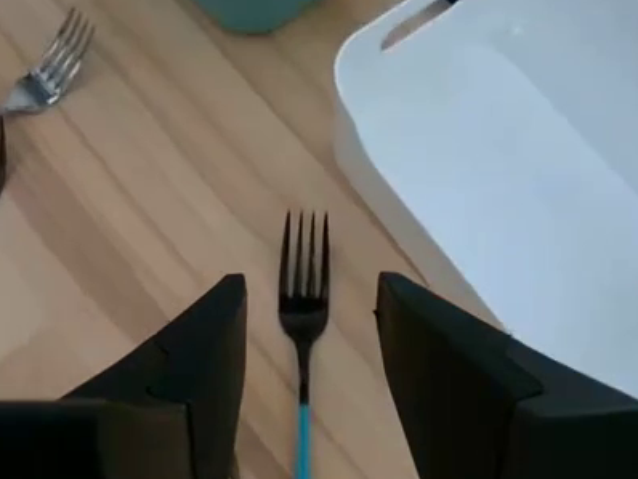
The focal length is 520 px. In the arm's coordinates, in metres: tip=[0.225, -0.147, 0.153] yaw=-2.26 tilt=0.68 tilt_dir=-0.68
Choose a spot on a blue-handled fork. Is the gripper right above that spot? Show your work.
Blue-handled fork: at (302, 297)
Going straight down, the gripper lands at: (293, 340)
Gap right in the image ≈ 0.004 m
Gap up in the image ≈ 0.022 m
Image right, in the arm's axes = (cos(yaw), sin(yaw)) = (cos(-2.26), sin(-2.26)) = (-0.636, -0.772)
Image up, in the arm's axes = (-sin(yaw), cos(yaw)) = (0.772, -0.636)
Move = gap right × image right + gap up × image up = 0.004 × (-0.636, -0.772) + 0.022 × (0.772, -0.636) = (0.014, -0.017) m
New position = tip + move = (0.225, -0.147) + (0.014, -0.017) = (0.239, -0.164) m
Length of the move = √(0.014² + (-0.017)²) = 0.022 m
Lined up (within 0.02 m)? 0.022 ≥ 0.02, so no
